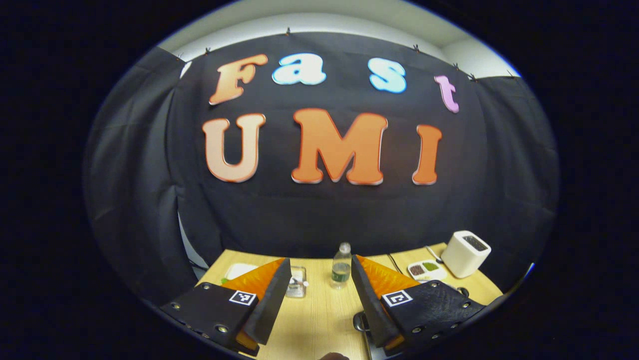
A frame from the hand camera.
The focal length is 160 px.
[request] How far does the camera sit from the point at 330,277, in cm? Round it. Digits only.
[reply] 49
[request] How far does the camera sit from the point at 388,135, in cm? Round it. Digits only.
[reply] 46
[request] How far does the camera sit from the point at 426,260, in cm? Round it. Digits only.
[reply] 55
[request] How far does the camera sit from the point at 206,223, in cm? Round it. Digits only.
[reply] 60
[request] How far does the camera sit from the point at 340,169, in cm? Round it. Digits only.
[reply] 50
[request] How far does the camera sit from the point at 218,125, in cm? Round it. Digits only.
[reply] 46
